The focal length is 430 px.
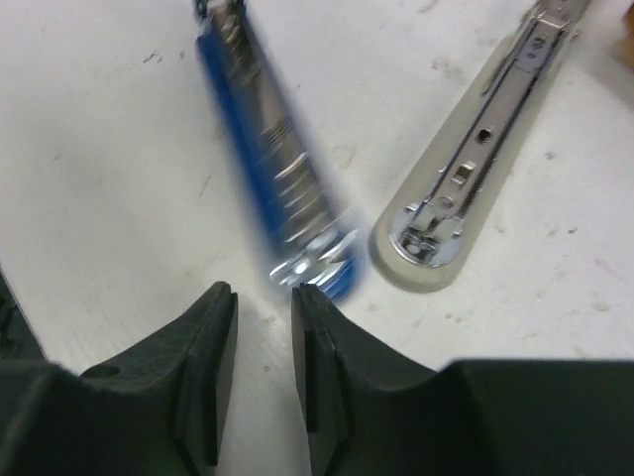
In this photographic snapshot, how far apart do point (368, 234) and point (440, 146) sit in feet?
0.195

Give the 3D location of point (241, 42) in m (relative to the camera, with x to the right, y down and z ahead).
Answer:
(-0.036, -0.093, 0.200)

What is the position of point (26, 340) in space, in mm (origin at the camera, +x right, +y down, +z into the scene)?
(-111, 39, 152)

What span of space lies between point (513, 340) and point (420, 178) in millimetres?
76

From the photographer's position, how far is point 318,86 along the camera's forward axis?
21.6cm

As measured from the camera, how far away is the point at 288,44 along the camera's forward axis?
22.8 cm

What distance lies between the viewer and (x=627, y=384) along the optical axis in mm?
35

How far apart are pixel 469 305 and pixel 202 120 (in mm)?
142

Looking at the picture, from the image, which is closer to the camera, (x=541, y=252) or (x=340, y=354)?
(x=340, y=354)

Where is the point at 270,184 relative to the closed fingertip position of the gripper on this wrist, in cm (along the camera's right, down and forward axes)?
(-0.1, -4.0, 3.0)

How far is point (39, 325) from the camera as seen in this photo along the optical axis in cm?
15.1

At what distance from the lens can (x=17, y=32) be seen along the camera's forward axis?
21.8cm

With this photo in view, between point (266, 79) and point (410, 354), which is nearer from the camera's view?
point (410, 354)

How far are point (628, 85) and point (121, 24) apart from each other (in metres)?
0.268

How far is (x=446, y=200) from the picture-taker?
0.161 m

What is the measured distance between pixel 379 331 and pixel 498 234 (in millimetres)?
68

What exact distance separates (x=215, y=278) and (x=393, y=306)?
70mm

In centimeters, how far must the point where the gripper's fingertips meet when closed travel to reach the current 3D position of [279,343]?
2.3

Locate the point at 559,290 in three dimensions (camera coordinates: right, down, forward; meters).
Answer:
(0.094, 0.020, 0.178)

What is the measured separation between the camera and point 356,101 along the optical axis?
21.3 centimetres

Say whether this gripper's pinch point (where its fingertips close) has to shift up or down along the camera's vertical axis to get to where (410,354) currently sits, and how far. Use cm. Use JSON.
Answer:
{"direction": "down", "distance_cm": 2.4}

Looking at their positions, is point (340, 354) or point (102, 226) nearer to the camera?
point (340, 354)

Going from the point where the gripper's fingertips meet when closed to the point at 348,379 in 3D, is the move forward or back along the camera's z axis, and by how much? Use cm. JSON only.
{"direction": "back", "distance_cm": 7.9}

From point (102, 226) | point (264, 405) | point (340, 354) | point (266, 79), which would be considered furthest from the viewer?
point (266, 79)

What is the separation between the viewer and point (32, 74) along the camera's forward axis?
0.205 metres

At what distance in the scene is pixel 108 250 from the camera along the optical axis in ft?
0.548

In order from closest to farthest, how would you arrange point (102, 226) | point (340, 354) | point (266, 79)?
point (340, 354) < point (102, 226) < point (266, 79)
